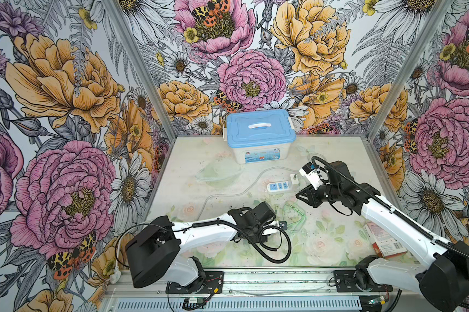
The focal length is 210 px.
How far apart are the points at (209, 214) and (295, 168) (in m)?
0.480
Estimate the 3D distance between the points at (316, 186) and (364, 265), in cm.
28.7
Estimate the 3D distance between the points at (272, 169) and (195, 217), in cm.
43.5
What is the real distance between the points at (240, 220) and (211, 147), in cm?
68.9
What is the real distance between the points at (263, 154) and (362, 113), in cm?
61.4
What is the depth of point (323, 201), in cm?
69.3
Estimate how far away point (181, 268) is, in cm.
55.6
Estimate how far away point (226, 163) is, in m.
1.111
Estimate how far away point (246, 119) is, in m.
1.069
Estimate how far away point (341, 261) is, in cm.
80.9
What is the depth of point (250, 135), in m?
1.001
